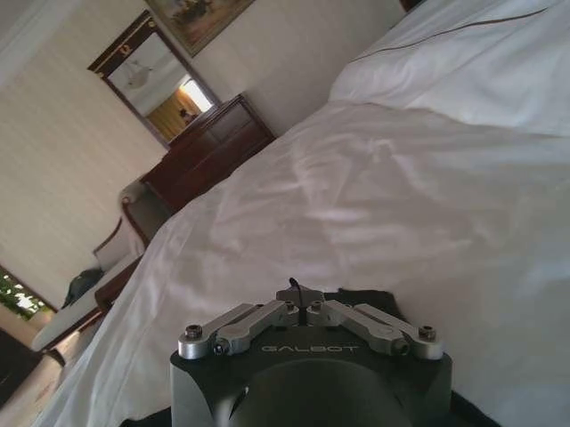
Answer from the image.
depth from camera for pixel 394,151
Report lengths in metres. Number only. 0.570
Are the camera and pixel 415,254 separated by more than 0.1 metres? yes
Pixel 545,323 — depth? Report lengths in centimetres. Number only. 21.1
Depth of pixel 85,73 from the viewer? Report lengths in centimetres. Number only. 315.2
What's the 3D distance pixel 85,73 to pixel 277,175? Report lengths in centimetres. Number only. 307.8
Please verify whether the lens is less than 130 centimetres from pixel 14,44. no
